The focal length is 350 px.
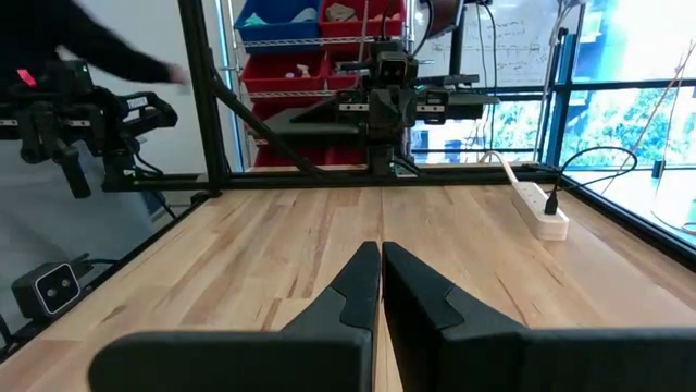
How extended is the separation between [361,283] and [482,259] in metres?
0.431

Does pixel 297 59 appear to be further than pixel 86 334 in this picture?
Yes

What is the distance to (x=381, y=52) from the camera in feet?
1.933

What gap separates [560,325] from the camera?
344 mm

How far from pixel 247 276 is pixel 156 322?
0.373 feet

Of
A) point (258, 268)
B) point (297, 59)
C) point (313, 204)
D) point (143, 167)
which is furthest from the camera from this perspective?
point (297, 59)

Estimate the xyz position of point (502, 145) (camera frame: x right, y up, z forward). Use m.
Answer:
(1.492, 0.494, 3.406)

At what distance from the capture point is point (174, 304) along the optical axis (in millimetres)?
400

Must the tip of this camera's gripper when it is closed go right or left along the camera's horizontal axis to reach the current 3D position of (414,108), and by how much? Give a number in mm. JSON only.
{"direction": "right", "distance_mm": 95}

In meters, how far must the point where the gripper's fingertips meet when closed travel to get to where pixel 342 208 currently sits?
0.547

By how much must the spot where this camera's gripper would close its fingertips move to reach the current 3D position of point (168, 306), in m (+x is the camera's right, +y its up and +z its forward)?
(-0.215, -0.106, 0.289)

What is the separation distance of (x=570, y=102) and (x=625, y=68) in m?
0.474

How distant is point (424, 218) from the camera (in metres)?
0.597

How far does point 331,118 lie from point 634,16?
3206mm

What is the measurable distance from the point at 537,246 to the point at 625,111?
3.523m

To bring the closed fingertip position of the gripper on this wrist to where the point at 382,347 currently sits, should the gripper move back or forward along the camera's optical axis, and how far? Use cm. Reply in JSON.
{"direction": "forward", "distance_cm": 21.7}

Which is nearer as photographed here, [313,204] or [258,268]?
[258,268]

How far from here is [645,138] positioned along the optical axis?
311.4 cm

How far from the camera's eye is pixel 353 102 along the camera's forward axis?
22.72 inches

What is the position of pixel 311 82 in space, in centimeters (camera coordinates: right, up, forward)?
(-25.9, 79.9, 247.3)

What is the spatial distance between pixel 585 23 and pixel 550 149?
1.125 metres

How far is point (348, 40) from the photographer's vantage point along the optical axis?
2.389m

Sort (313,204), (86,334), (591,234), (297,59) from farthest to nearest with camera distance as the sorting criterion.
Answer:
(297,59)
(313,204)
(591,234)
(86,334)

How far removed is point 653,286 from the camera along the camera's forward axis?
394mm

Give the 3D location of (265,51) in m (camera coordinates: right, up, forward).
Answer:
(-0.581, 1.017, 2.478)

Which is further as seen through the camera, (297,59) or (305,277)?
(297,59)

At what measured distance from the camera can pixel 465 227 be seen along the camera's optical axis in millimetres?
558
